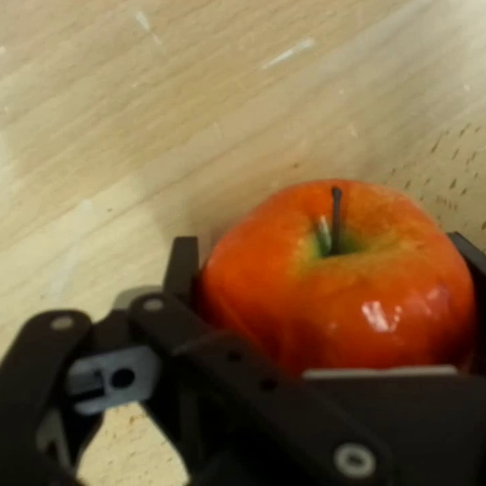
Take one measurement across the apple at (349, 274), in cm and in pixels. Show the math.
Actual span ≈ 6.7 cm
Endpoints: (201, 283), (467, 267)
Apparent span = √((467 - 201)² + (283 - 267)²) = 266 px
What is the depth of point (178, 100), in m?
0.15
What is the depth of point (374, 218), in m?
0.13
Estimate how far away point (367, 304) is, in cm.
10.8
